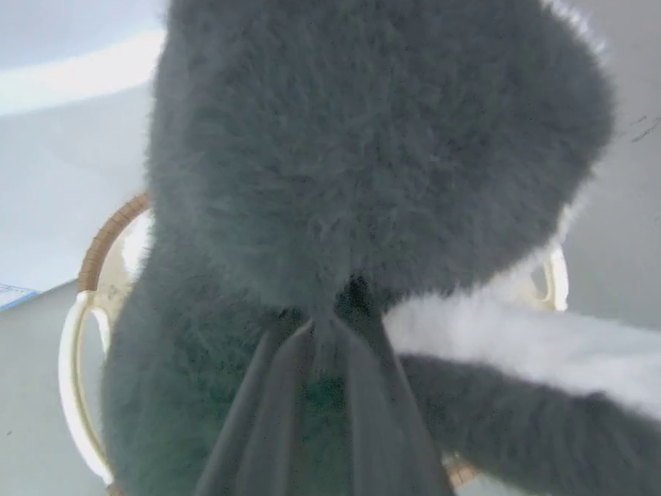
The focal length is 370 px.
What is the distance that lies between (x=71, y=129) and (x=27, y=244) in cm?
13.8

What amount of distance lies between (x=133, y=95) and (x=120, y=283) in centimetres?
13.7

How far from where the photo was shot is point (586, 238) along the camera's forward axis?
0.41 metres

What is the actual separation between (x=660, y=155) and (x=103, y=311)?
0.61m

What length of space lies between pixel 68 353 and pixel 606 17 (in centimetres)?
72.2

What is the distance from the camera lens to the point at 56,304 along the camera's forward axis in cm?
38.9

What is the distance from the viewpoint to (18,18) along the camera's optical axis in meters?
0.15

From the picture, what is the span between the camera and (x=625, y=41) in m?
0.48

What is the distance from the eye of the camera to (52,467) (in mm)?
353

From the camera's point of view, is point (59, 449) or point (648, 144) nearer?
point (59, 449)

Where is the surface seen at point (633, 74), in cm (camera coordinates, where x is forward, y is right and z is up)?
(46.5, 40.1, 23.0)

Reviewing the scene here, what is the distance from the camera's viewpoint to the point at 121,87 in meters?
0.19

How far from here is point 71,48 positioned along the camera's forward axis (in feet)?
0.57

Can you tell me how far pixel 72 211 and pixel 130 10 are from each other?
0.16m

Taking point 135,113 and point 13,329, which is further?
point 13,329

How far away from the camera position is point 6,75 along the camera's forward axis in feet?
0.55

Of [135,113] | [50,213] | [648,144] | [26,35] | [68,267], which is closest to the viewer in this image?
[26,35]

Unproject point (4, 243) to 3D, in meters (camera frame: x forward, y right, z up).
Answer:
(0.265, -0.246, 0.003)

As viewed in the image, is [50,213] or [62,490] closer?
[50,213]

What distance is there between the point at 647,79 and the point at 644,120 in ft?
0.22

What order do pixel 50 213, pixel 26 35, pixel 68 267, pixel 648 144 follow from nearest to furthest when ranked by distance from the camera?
pixel 26 35, pixel 50 213, pixel 68 267, pixel 648 144

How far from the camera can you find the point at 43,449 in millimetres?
357

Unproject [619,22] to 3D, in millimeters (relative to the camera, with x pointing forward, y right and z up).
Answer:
(487, 406, 316)
